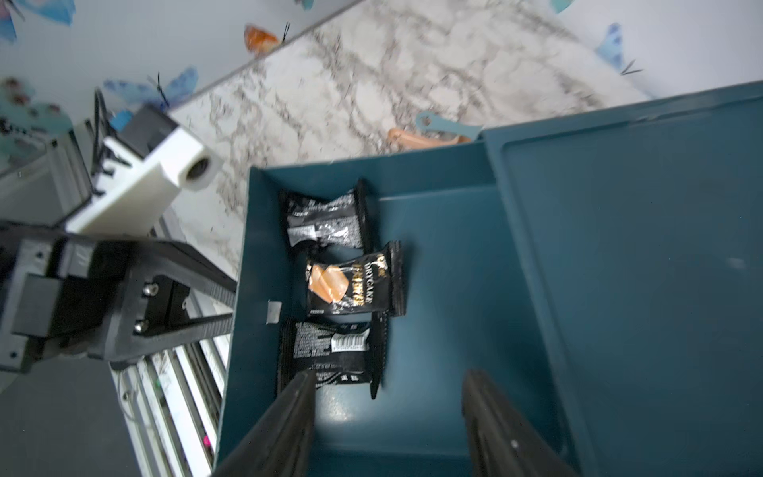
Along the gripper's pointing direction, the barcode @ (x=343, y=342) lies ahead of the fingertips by 7.4cm.
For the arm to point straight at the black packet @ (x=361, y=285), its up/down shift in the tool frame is 2.9cm down.
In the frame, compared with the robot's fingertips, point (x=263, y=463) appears lower.
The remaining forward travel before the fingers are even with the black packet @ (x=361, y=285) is 9.8cm.
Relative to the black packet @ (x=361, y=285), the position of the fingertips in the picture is lower.
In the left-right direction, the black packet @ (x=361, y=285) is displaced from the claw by 1.7cm left.
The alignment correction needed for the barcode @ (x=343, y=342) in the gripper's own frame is 3.0cm left and 5.7cm down.
